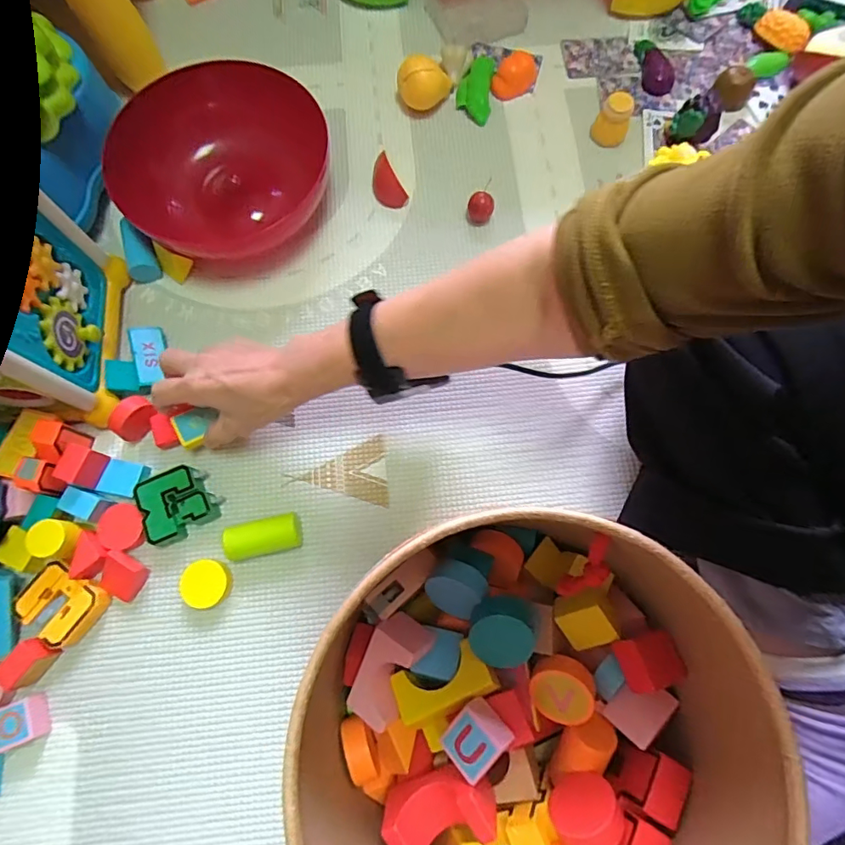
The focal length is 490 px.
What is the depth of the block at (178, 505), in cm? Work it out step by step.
Edges: (143, 530), (223, 499)
Physical span ≈ 7.6 cm
Span in the image = sqrt((223 - 143)^2 + (530 - 499)^2) = 86 px
Distance from the camera = focal length * physical span / span in the image = 490 * 7.6 / 86 = 43.3 cm
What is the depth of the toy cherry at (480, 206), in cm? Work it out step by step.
Edges: (480, 190), (480, 226)
Physical span ≈ 3.8 cm
Span in the image = 226 - 190 = 36 px
Distance from the camera = focal length * physical span / span in the image = 490 * 3.8 / 36 = 51.7 cm
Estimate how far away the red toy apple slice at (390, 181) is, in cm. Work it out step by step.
Edges: (377, 156), (405, 206)
Physical span ≈ 6.1 cm
Span in the image = sqrt((405 - 377)^2 + (206 - 156)^2) = 57 px
Distance from the camera = focal length * physical span / span in the image = 490 * 6.1 / 57 = 52.4 cm
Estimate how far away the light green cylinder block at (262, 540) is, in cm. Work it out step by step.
Edges: (222, 547), (302, 529)
Physical span ≈ 7.1 cm
Span in the image = sqrt((302 - 222)^2 + (547 - 529)^2) = 82 px
Distance from the camera = focal length * physical span / span in the image = 490 * 7.1 / 82 = 42.4 cm
